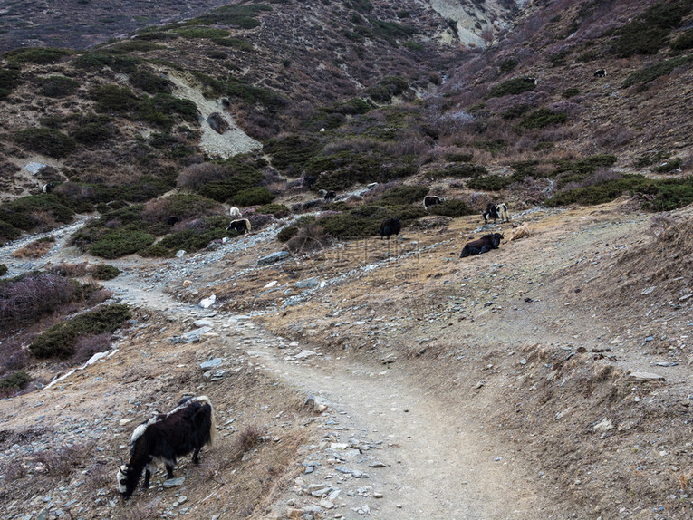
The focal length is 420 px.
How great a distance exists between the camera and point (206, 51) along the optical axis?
5653 cm

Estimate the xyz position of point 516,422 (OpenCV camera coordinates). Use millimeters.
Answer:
(2181, 2082, 5361)

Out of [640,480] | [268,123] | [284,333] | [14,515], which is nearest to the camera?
[640,480]

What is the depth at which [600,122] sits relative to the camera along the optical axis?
2557 cm

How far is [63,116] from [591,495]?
4716 cm

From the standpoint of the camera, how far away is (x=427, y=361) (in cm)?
794

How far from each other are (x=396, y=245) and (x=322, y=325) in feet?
20.5

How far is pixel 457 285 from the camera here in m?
10.5

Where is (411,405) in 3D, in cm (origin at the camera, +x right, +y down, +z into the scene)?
(105, 234, 675)

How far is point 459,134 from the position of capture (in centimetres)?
3320

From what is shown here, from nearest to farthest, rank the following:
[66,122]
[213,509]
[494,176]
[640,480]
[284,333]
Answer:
[640,480]
[213,509]
[284,333]
[494,176]
[66,122]

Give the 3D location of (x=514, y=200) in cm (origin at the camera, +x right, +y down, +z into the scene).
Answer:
(769, -271, 1911)

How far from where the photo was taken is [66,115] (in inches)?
1526

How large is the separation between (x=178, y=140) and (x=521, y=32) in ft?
137

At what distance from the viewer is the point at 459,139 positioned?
3229 cm

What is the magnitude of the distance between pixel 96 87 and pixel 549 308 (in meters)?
48.6

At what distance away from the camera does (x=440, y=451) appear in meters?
5.27

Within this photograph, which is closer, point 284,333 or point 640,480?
point 640,480

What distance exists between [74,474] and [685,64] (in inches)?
1305

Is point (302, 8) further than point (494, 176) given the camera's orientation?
Yes

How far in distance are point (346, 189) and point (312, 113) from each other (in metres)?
26.5

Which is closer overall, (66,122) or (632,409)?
(632,409)

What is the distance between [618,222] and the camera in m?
12.0
